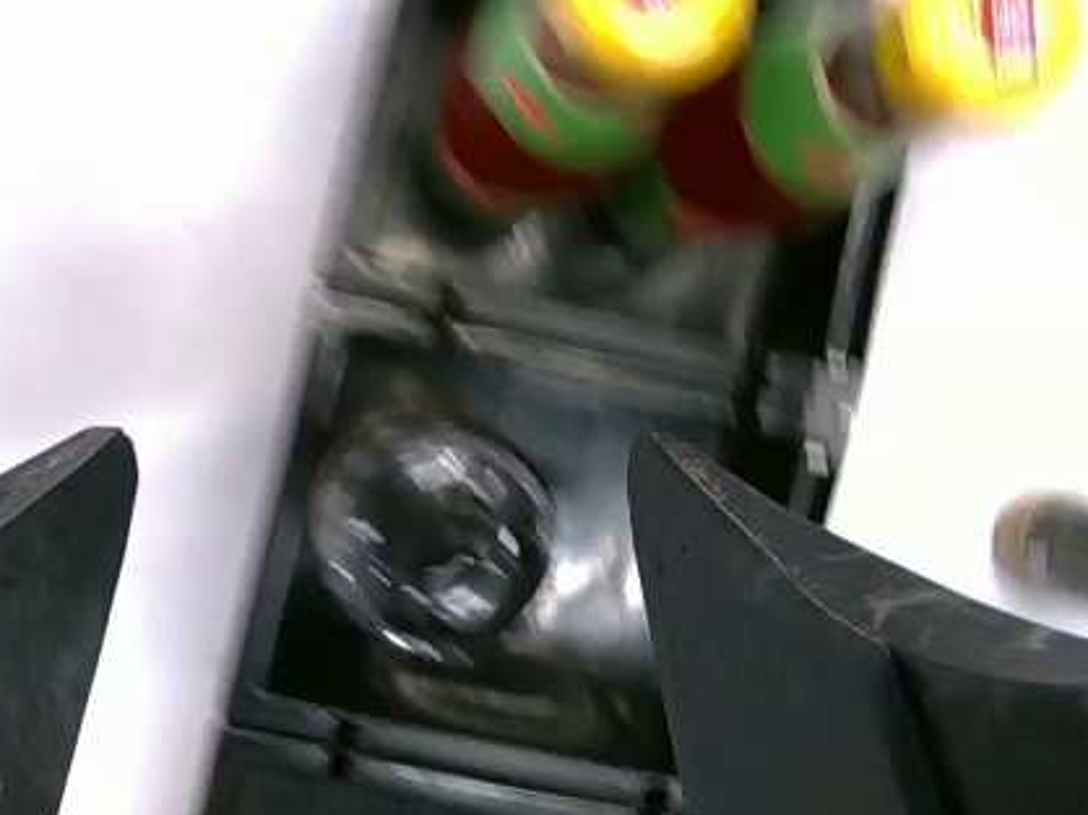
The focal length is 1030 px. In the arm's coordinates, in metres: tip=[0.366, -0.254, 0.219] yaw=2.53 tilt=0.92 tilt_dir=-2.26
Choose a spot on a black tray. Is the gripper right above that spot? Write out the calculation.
Black tray: pixel (740, 368)
Where the gripper would land: (350, 416)
Gap right in the image ≈ 0.107 m
Gap up in the image ≈ 0.013 m
Image right, in the arm's axes = (cos(yaw), sin(yaw)) = (cos(2.53), sin(2.53)) = (-0.819, 0.574)
Image up, in the arm's axes = (-sin(yaw), cos(yaw)) = (-0.574, -0.819)
Move = gap right × image right + gap up × image up = 0.107 × (-0.819, 0.574) + 0.013 × (-0.574, -0.819) = (-0.095, 0.051) m
Goal = tip + move = (0.366, -0.254) + (-0.095, 0.051) = (0.271, -0.203) m
Distance to move = √((-0.095)² + 0.051²) = 0.108 m
Lined up (within 0.02 m)? 0.108 ≥ 0.02, so no
